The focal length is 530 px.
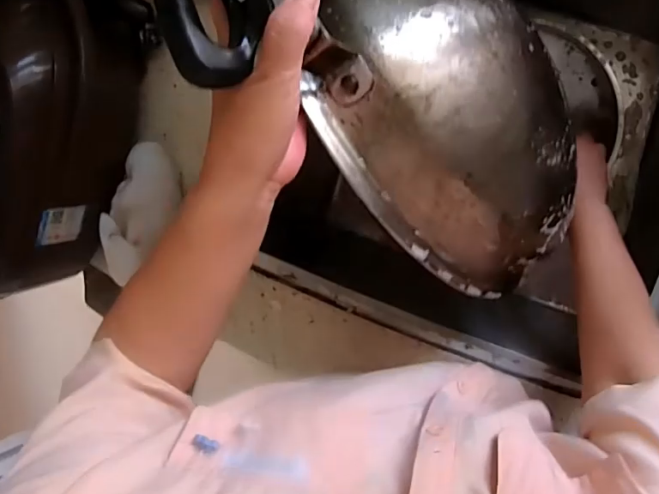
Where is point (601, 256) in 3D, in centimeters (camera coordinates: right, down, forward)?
(23.7, 1.5, 41.6)

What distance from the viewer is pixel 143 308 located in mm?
315

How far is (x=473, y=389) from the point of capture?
40.0 cm

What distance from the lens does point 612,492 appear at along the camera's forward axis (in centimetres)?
24.6

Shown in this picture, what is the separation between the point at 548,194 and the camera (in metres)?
0.328

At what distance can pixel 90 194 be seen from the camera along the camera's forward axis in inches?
20.73

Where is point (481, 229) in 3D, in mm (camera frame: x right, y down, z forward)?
(92, -9, 309)

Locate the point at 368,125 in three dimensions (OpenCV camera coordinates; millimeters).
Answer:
(22, -67, 287)

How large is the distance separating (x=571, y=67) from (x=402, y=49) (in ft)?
1.275

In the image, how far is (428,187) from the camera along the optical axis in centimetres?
29.2

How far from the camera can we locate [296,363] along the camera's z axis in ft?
1.859

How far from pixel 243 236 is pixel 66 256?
13.88 inches

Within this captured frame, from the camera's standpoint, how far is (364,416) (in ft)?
1.040

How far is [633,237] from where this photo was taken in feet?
1.883

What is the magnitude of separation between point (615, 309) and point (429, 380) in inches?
6.32
